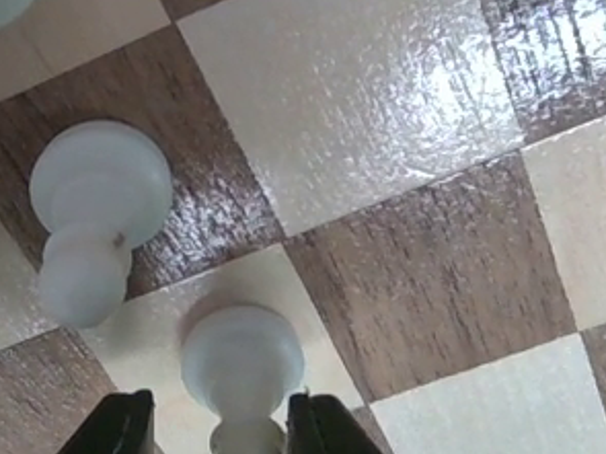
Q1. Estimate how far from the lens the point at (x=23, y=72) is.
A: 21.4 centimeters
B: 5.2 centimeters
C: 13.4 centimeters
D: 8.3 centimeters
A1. D

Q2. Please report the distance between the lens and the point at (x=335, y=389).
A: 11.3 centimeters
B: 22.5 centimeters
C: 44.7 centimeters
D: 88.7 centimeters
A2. A

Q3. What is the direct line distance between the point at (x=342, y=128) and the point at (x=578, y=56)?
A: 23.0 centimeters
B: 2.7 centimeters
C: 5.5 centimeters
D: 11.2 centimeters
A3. B

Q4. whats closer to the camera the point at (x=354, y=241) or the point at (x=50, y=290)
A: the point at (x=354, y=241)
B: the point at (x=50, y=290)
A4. B

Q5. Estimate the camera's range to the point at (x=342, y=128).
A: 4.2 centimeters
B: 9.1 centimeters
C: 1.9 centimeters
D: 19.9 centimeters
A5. B

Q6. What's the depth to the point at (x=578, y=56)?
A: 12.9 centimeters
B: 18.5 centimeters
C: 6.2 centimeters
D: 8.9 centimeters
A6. D

